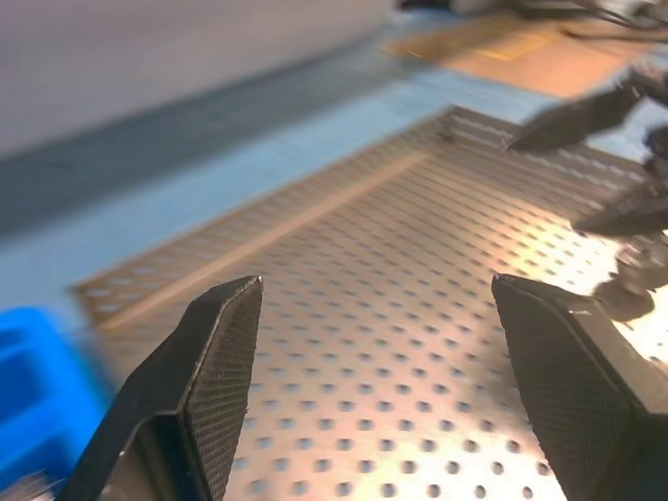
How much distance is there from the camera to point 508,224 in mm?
343

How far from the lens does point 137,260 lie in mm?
282

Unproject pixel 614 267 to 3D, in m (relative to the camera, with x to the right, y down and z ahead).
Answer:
(0.202, 0.011, 0.297)

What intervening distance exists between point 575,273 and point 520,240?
48 millimetres

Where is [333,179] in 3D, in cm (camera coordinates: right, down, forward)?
(-0.2, -6.8, 37.8)

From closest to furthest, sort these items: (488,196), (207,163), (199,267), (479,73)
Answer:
(199,267)
(488,196)
(207,163)
(479,73)

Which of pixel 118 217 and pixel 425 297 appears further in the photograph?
pixel 118 217

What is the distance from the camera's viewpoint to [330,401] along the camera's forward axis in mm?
230

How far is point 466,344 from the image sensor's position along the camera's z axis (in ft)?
0.830

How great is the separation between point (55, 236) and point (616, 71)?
753mm

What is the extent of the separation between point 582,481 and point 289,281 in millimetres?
249

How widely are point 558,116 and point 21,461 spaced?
0.305m

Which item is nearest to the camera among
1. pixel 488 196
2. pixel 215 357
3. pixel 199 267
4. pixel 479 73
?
pixel 215 357

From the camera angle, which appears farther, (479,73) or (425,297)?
(479,73)

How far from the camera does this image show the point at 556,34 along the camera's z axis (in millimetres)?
771

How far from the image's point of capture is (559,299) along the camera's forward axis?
0.080 m

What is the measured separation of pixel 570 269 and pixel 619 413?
27.1 centimetres

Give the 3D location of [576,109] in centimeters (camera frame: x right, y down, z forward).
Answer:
(13.2, -7.9, 22.4)

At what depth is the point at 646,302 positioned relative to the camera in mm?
268

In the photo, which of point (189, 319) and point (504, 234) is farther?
point (504, 234)

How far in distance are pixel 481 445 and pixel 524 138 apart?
6.68 inches

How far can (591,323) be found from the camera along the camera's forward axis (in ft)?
0.236

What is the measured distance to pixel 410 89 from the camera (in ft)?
1.946
